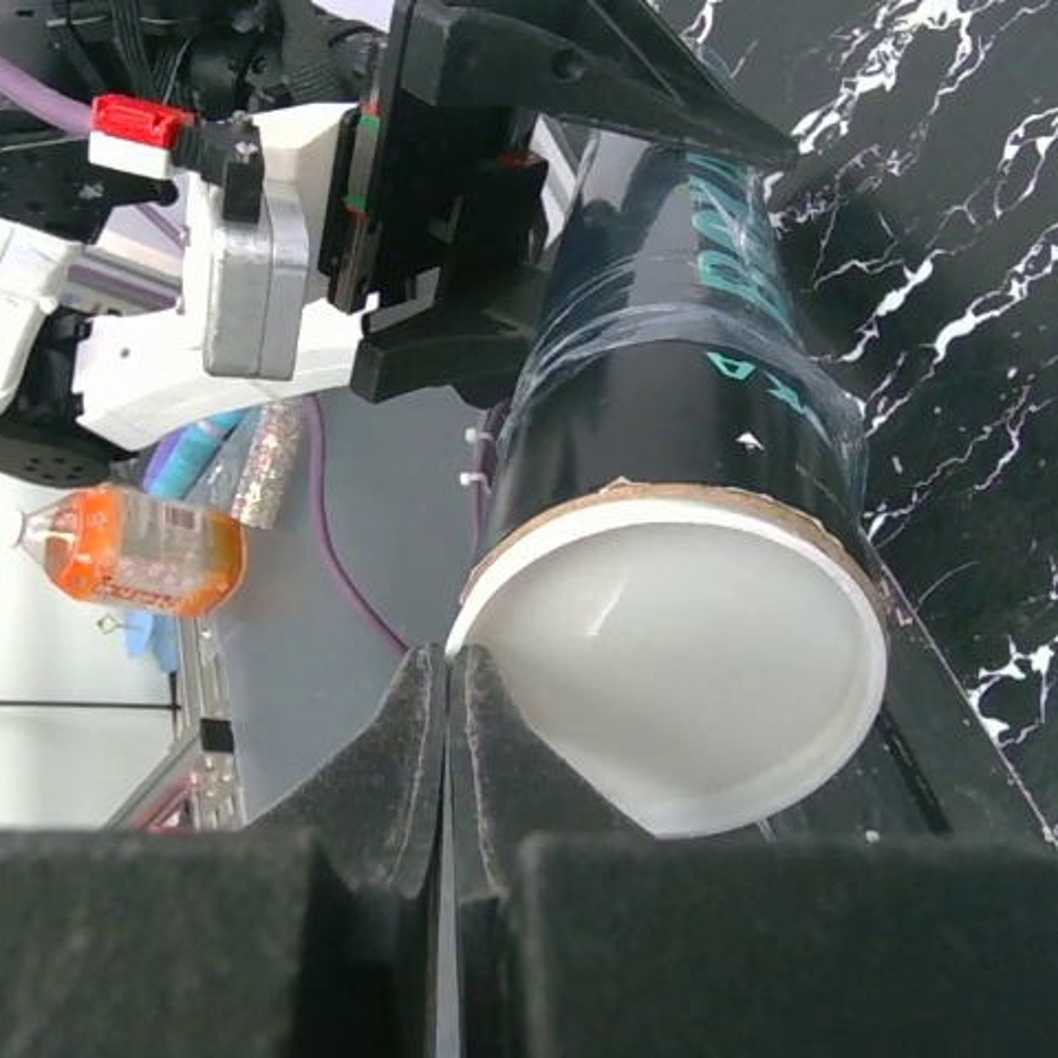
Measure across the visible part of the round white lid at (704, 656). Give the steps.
Real size ≈ 5.7 cm
Edges: (550, 513), (831, 774)
Apparent size = √((831 − 550)² + (774 − 513)²) = 384 px
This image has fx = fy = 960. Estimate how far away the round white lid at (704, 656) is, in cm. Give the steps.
Distance = focal length × real size ÷ apparent size = 960 × 5.7 ÷ 384 = 14.2 cm
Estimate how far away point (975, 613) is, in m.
0.358
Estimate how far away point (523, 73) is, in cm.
25.2
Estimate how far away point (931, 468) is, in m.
0.382
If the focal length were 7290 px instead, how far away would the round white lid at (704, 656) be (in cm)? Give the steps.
Distance = focal length × real size ÷ apparent size = 7290 × 5.7 ÷ 384 = 108.2 cm
